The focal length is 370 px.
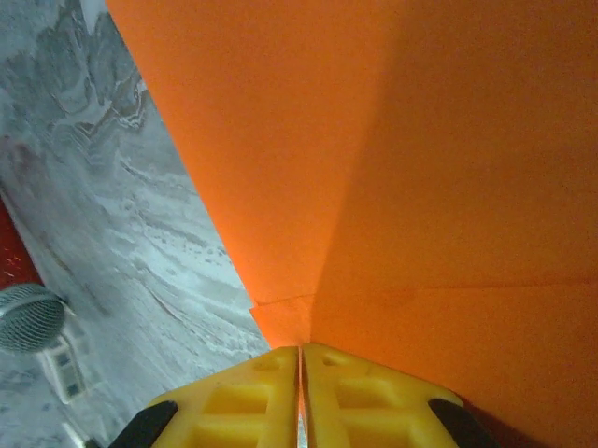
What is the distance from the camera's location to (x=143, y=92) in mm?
112

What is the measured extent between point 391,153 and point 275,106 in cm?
2.7

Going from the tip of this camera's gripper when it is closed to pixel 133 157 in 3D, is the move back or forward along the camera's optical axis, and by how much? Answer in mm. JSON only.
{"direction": "forward", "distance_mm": 37}

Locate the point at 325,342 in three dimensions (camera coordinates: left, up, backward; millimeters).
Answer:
(-6, -28, -86)

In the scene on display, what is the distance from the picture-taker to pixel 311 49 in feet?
0.211

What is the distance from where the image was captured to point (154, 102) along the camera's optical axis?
4.31 inches

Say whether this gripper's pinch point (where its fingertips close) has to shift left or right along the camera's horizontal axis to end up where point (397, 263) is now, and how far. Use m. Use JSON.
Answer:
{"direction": "right", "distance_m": 0.017}

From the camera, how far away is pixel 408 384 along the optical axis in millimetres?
69

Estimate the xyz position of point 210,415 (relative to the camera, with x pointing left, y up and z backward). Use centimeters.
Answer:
(1.5, -3.2, -6.0)

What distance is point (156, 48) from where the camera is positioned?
0.096m

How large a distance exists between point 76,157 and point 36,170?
0.085 meters

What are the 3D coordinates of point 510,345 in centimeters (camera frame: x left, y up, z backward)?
(-3.3, -1.9, -5.7)

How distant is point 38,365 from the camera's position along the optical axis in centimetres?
56.4

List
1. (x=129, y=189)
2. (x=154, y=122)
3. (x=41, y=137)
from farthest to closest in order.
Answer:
(x=41, y=137)
(x=129, y=189)
(x=154, y=122)

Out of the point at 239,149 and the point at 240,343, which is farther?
the point at 240,343

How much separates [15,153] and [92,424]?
0.294 metres

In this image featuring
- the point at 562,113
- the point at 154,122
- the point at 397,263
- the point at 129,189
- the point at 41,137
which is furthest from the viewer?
the point at 41,137

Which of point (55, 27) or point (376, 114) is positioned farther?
point (55, 27)

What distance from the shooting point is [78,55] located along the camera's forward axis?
5.39 inches

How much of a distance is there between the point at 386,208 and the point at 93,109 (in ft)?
0.427

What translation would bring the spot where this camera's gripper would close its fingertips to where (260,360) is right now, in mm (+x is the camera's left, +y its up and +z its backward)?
(10, 5, 12)

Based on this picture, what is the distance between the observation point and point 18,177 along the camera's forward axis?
276 millimetres

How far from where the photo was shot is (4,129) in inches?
10.27

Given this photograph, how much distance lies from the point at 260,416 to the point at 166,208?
84 millimetres

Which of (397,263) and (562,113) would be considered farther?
(397,263)

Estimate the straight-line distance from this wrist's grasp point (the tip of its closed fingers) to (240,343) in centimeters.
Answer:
3.1

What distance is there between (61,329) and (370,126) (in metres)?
0.310
